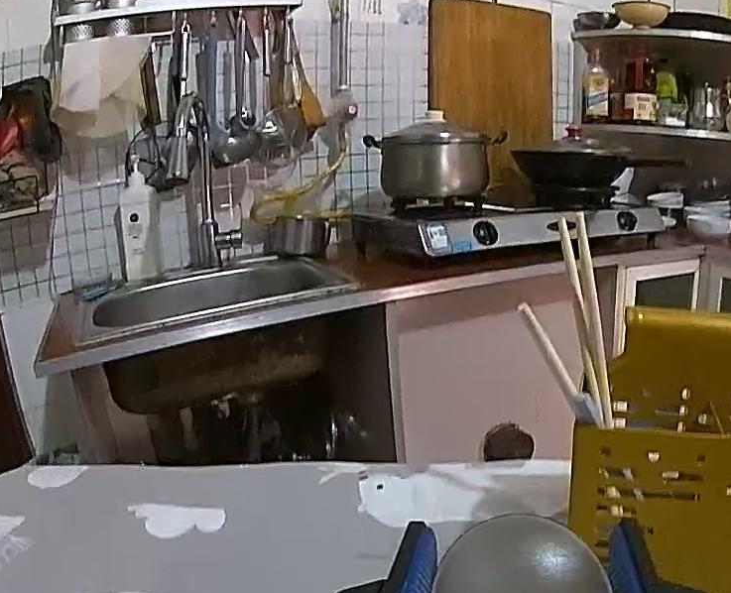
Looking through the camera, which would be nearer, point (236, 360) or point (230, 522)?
point (230, 522)

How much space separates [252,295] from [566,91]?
4.236 ft

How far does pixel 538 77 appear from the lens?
177.9cm

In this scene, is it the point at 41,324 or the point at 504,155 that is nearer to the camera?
the point at 41,324

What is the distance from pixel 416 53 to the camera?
1.631m

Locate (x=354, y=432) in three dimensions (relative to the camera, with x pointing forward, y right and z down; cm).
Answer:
(133.8, -2.8, 29.8)

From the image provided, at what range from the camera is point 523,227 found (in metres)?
1.260

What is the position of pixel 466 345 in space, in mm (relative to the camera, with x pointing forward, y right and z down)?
(1235, 206, 99)

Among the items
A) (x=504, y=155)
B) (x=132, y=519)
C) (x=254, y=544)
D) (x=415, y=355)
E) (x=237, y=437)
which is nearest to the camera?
(x=254, y=544)

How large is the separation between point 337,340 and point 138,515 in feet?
2.791

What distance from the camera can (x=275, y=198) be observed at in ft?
4.895

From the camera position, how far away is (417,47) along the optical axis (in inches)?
64.09

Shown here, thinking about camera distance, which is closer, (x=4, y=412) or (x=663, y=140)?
(x=4, y=412)

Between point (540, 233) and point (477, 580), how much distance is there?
1.243m

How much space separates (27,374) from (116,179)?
1.676ft

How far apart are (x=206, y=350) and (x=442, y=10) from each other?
116.1 centimetres

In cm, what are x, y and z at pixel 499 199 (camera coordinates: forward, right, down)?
(155.2, 33.7, -25.4)

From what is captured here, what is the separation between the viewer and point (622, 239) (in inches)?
56.18

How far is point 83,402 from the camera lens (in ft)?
2.999

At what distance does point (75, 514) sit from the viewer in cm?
42.8

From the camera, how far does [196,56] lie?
135.4 centimetres

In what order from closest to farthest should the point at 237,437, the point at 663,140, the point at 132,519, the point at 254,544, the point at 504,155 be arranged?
the point at 254,544, the point at 132,519, the point at 237,437, the point at 504,155, the point at 663,140

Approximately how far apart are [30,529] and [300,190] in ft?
3.940
